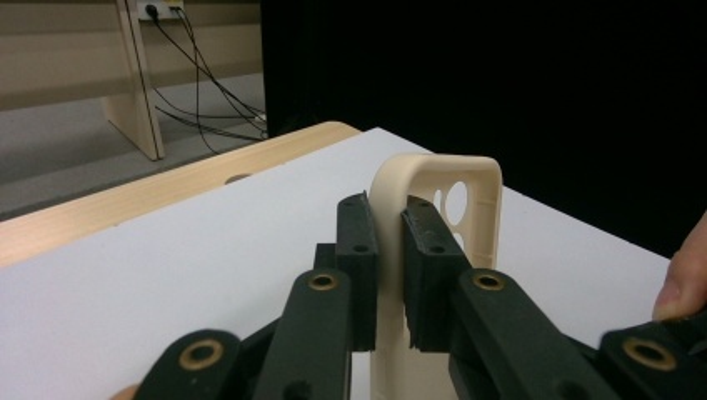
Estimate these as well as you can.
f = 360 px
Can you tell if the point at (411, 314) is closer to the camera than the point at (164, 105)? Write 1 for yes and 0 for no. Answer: 1
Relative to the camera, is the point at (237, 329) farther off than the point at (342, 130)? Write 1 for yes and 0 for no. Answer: 0
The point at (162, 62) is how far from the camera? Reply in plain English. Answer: The range from the camera to the point at (162, 62) is 1.48 meters.
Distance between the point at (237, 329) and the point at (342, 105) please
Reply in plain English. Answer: The distance from the point at (237, 329) to the point at (342, 105) is 1.24 meters.
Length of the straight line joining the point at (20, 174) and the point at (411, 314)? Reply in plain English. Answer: The actual distance between the point at (20, 174) and the point at (411, 314) is close to 1.96 meters.
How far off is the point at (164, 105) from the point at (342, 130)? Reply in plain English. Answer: The straight-line distance between the point at (342, 130) and the point at (164, 105) is 1.71 meters.
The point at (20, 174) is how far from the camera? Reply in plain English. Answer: In camera coordinates, the point at (20, 174) has a depth of 1.47 meters.
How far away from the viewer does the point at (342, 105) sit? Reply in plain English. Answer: The camera is separated from the point at (342, 105) by 1.41 meters.
